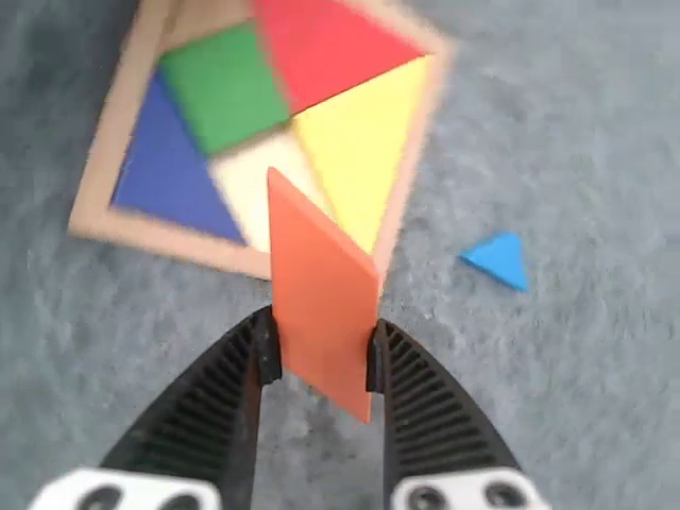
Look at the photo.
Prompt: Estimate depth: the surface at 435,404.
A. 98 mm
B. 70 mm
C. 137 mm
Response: A. 98 mm

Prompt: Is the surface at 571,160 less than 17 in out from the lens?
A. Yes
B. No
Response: A. Yes

